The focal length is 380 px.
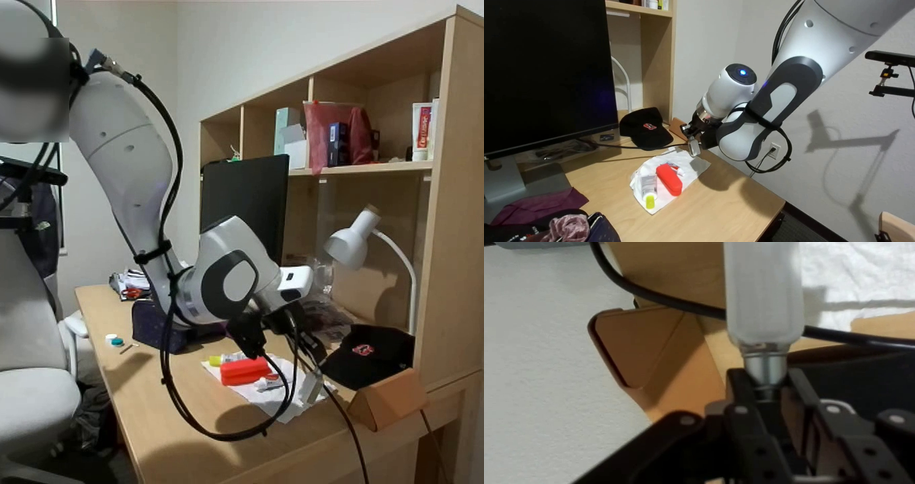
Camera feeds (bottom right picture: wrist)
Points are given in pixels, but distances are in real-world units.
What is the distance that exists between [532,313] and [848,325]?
85.5cm

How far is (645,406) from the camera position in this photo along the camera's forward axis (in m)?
0.235

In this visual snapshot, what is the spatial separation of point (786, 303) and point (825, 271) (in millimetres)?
76

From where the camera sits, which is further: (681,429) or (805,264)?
(805,264)

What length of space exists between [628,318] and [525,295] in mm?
834

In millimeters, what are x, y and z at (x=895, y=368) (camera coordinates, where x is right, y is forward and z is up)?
(140, 273, -3)

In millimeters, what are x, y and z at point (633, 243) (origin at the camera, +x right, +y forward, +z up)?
(-36, 204, 64)

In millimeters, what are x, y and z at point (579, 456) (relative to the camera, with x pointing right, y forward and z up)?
(-227, 724, -178)

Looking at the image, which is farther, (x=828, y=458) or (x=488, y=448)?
(x=488, y=448)

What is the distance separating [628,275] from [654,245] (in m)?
0.030

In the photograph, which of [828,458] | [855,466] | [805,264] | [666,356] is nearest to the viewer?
[855,466]

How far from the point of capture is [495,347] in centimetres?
89.6

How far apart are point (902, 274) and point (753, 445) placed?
0.167 m

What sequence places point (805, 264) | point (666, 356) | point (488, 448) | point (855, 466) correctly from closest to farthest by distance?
point (855, 466)
point (805, 264)
point (666, 356)
point (488, 448)

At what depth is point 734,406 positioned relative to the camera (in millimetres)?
130

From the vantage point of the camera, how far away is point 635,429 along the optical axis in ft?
2.408

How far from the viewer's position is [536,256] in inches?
40.72

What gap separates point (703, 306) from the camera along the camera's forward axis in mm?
208

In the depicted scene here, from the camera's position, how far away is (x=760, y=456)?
0.096 m

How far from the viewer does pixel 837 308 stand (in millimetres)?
238

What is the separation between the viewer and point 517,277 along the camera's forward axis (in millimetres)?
1008

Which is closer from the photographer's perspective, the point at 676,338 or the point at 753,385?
the point at 753,385

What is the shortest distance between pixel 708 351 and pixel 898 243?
0.468ft
